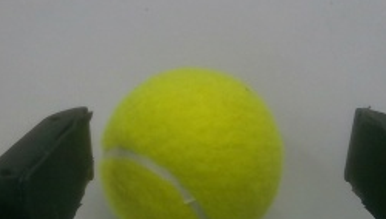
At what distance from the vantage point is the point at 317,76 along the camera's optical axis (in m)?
0.20

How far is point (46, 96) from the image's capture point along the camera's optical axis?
0.18m

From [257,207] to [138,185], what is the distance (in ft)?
0.13

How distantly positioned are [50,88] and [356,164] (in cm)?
15.9

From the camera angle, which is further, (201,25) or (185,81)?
(201,25)

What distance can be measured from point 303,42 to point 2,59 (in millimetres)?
190

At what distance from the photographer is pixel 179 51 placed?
0.21 m

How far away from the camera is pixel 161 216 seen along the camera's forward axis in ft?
0.34

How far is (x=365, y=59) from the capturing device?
0.21 meters

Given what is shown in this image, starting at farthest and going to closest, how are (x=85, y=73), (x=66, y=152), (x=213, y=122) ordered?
1. (x=85, y=73)
2. (x=213, y=122)
3. (x=66, y=152)

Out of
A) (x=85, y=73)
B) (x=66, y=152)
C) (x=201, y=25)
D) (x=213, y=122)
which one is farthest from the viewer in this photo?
(x=201, y=25)

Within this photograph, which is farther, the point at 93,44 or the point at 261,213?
the point at 93,44

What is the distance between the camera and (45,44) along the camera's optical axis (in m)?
0.21

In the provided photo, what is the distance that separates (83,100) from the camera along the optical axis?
0.18 m

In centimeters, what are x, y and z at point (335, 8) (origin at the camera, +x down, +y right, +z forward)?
(-7.5, 10.5, 24.7)

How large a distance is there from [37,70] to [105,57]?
0.04 m

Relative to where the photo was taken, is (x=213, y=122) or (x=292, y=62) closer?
(x=213, y=122)

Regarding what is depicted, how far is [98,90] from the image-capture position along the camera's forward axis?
18.8 cm

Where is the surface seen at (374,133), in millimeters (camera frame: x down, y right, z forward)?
(6, 47, 87)

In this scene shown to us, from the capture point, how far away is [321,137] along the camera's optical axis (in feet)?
0.58

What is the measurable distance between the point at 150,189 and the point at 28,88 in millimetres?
121

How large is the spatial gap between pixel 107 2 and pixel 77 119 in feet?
0.56

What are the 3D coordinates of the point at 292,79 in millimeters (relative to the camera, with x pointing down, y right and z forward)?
(-18, 60, 201)
